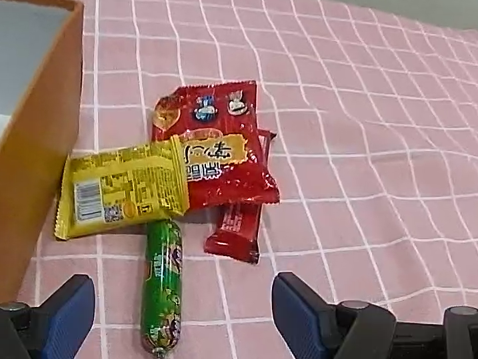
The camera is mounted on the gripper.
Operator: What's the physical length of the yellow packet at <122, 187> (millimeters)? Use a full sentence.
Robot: The estimate for the length of the yellow packet at <122, 187> is 84 millimeters.
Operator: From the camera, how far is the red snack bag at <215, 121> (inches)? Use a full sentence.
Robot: The estimated depth of the red snack bag at <215, 121> from the camera is 14.4 inches.
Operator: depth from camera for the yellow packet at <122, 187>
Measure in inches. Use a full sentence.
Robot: The distance from the camera to the yellow packet at <122, 187> is 12.6 inches.
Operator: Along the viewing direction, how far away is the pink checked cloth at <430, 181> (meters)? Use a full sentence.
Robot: In this image, the depth of the pink checked cloth at <430, 181> is roughly 0.403 meters.
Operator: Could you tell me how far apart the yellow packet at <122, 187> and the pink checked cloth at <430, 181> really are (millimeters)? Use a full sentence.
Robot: Measured point to point, the yellow packet at <122, 187> and the pink checked cloth at <430, 181> are 271 millimeters apart.
